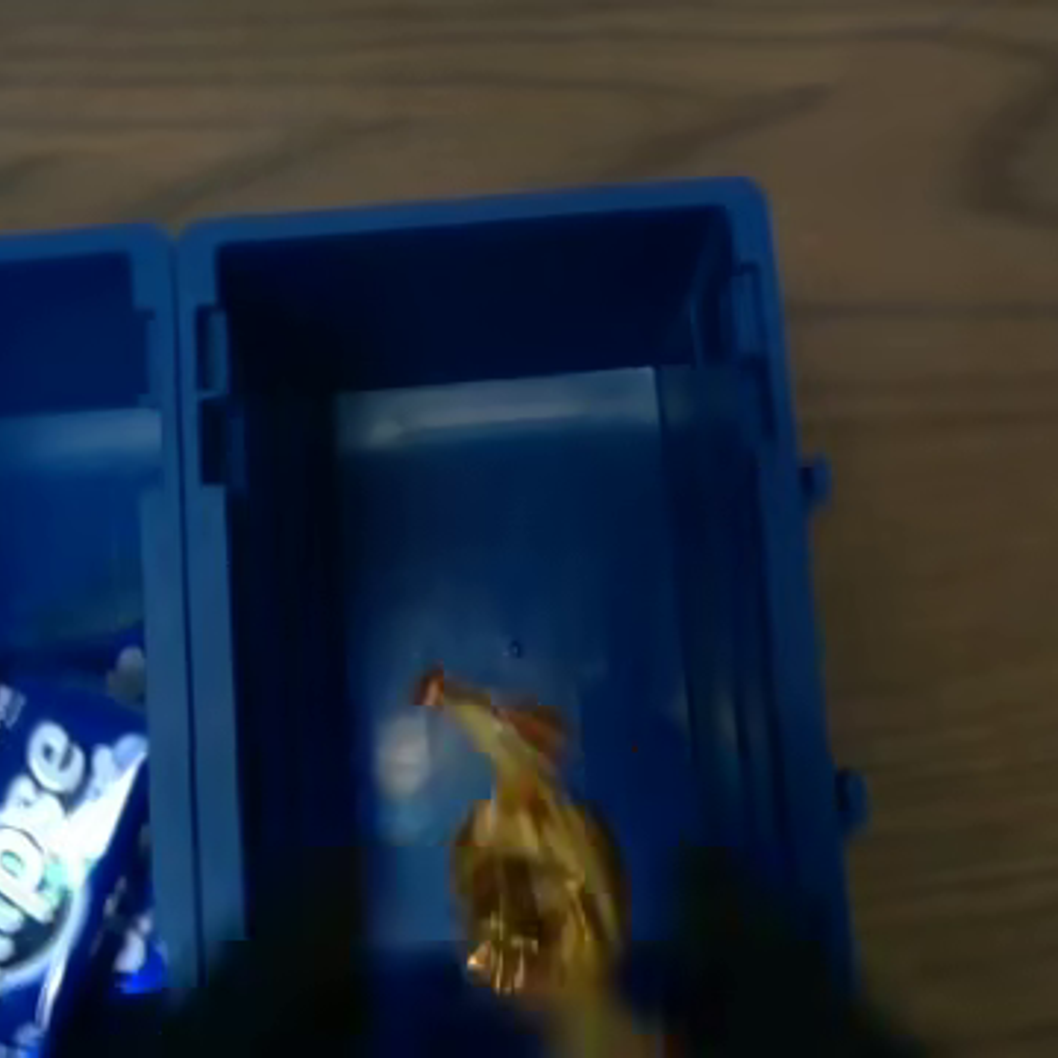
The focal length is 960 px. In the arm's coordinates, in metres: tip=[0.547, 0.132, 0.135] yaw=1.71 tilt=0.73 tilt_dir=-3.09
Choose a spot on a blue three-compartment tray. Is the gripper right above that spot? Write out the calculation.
Blue three-compartment tray: at (371, 442)
Going straight down, the gripper lands at: (538, 726)
Gap right in the picture ≈ -0.042 m
Gap up in the picture ≈ 0.072 m
Picture right, in the arm's axes = (cos(yaw), sin(yaw)) = (cos(1.71), sin(1.71)) = (-0.139, 0.990)
Picture up, in the arm's axes = (-sin(yaw), cos(yaw)) = (-0.990, -0.139)
Move = gap right · picture right + gap up · picture up = -0.042 · (-0.139, 0.990) + 0.072 · (-0.990, -0.139) = (-0.065, -0.052) m
New position = tip + move = (0.547, 0.132) + (-0.065, -0.052) = (0.482, 0.080) m
Distance to move = √((-0.065)² + (-0.052)²) = 0.083 m
Lined up (within 0.02 m)? 0.083 ≥ 0.02, so no
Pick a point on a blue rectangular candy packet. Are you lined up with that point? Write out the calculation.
Blue rectangular candy packet: at (30, 853)
Going straight down, the gripper lands at: (538, 726)
Gap right in the picture ≈ -0.102 m
Gap up in the picture ≈ -0.023 m
Picture right, in the arm's axes = (cos(yaw), sin(yaw)) = (cos(1.71), sin(1.71)) = (-0.139, 0.990)
Picture up, in the arm's axes = (-sin(yaw), cos(yaw)) = (-0.990, -0.139)
Move = gap right · picture right + gap up · picture up = -0.102 · (-0.139, 0.990) + (-0.023) · (-0.990, -0.139) = (0.037, -0.098) m
New position = tip + move = (0.547, 0.132) + (0.037, -0.098) = (0.584, 0.034) m
Distance to move = √(0.037² + (-0.098)²) = 0.105 m
Lined up (within 0.02 m)? 0.105 ≥ 0.02, so no
